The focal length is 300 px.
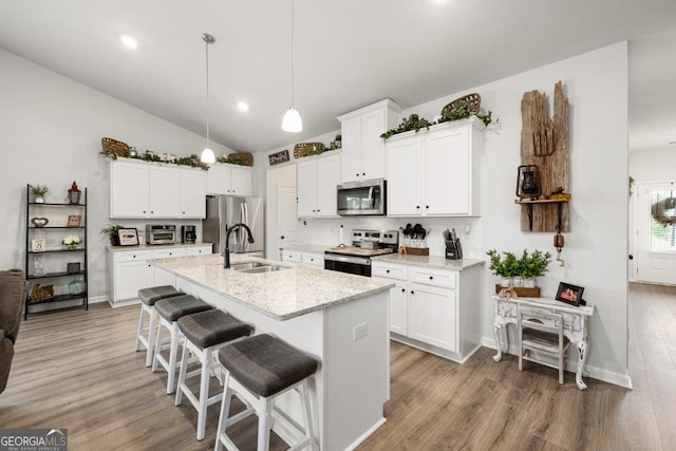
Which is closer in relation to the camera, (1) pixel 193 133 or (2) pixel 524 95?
(2) pixel 524 95

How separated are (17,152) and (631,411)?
285 inches

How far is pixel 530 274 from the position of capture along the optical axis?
2.66 m

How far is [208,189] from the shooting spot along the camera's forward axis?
561 cm

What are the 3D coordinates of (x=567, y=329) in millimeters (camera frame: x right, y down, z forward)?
(1884, 849, 2436)

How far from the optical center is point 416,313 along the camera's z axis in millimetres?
3023

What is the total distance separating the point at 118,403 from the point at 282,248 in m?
3.01

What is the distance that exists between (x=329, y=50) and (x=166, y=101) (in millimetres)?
3143

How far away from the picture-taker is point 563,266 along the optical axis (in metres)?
2.67

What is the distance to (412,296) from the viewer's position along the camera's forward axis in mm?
3045

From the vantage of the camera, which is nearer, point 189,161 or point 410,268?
point 410,268

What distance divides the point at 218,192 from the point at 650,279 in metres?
8.83

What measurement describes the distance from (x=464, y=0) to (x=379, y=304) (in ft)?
7.47

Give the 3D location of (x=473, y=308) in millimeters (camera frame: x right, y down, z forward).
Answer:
(1376, 846, 3010)

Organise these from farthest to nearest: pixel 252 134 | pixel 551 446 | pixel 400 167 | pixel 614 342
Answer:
1. pixel 252 134
2. pixel 400 167
3. pixel 614 342
4. pixel 551 446

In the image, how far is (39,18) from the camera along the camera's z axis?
10.9 ft

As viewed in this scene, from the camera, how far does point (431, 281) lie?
114 inches

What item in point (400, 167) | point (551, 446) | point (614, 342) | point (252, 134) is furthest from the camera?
point (252, 134)

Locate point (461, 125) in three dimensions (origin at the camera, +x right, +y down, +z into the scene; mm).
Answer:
(1228, -1001, 2963)

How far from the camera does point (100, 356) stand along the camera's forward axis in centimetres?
291

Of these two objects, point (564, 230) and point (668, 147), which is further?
point (668, 147)

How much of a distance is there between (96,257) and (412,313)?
496 centimetres

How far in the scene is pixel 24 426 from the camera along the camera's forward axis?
1.92 meters
